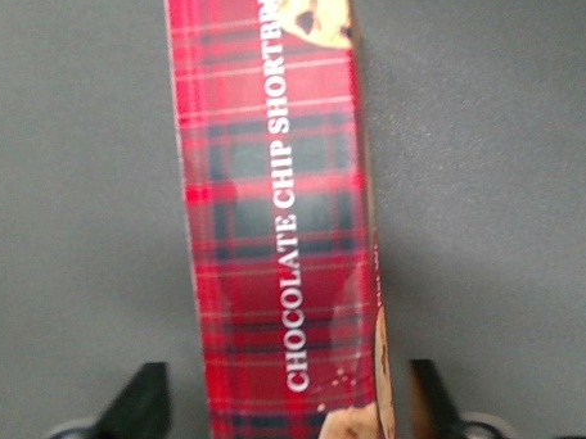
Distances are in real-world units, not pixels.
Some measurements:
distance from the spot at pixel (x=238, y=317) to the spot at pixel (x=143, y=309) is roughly one hundred eleven millimetres
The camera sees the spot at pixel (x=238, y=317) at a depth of one hundred nine millimetres.
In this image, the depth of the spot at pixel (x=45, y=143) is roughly two hundred twelve millimetres.
